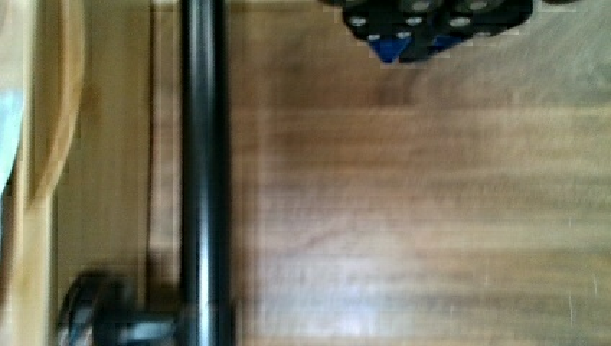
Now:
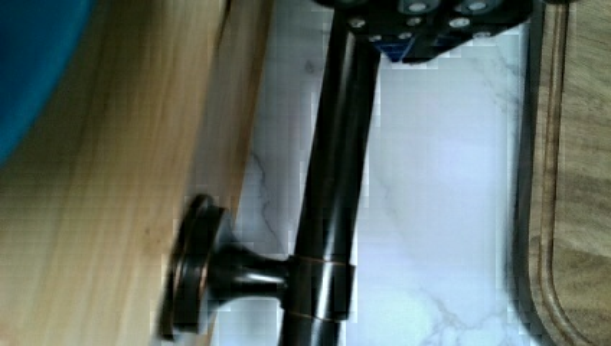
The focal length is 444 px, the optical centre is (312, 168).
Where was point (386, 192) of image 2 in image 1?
out of view
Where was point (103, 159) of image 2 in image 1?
out of view
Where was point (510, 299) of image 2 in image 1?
hidden
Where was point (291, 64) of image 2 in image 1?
out of view
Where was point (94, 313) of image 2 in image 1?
out of view
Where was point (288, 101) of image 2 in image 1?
out of view
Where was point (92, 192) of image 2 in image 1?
out of view
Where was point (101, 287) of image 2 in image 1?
out of view
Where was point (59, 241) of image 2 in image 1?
out of view
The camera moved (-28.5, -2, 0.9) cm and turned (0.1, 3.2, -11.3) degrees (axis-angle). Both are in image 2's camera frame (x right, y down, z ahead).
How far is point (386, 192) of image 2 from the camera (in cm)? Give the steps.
Same point in image 1: out of view, so can't triangulate
Depth by eye: about 25.0 cm
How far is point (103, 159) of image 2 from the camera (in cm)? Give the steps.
Same point in image 1: out of view, so can't triangulate
Depth by eye: about 11.4 cm
